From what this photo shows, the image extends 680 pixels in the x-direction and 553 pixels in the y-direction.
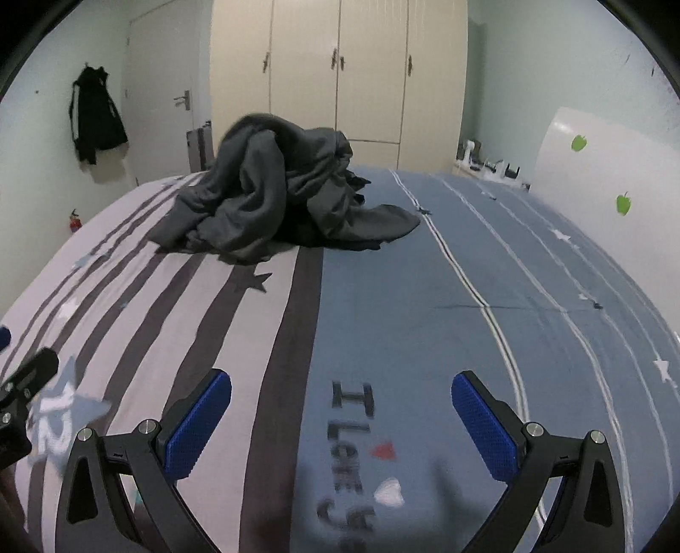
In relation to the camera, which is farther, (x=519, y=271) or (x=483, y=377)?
(x=519, y=271)

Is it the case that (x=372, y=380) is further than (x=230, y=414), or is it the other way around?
(x=372, y=380)

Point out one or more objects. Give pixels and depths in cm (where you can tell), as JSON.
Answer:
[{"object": "nightstand", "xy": [489, 170]}, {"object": "bed", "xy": [425, 323], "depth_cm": 32.7}, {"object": "white headboard", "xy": [604, 179]}]

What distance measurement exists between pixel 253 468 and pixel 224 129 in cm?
171.3

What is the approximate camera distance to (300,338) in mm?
297

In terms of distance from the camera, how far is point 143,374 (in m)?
0.235

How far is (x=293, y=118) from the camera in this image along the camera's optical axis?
125.6 cm

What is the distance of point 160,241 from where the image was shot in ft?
1.369

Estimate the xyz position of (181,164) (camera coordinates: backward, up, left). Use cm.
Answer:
(-181.5, 116.4, 141.3)

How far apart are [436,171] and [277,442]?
167.8cm

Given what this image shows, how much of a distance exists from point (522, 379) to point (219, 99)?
6.011ft

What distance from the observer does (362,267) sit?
1.378 feet

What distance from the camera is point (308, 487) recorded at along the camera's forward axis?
0.171 m

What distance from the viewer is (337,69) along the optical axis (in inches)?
41.88

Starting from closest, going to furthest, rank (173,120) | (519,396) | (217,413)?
(217,413) → (519,396) → (173,120)

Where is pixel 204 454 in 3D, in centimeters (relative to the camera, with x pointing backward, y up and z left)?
(-18.1, -14.4, 12.2)

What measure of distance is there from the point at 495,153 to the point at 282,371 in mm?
1880

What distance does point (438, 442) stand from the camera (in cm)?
20.6
